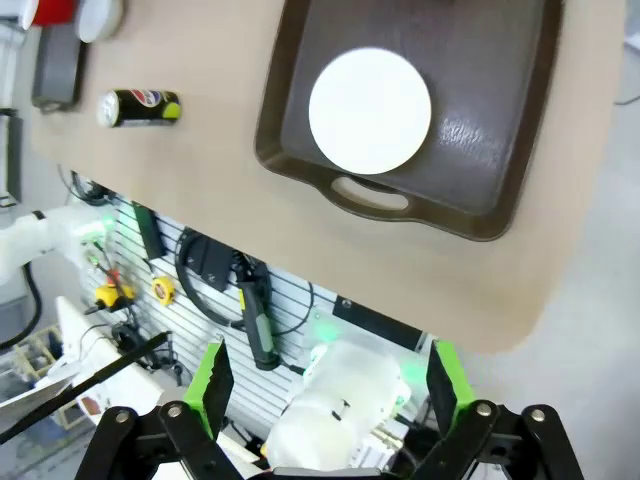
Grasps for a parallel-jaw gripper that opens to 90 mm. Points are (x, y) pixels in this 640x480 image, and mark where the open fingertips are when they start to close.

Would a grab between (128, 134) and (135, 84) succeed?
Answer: Yes

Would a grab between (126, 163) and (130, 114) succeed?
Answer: No

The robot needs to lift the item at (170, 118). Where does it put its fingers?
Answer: [[124, 134], [127, 82]]

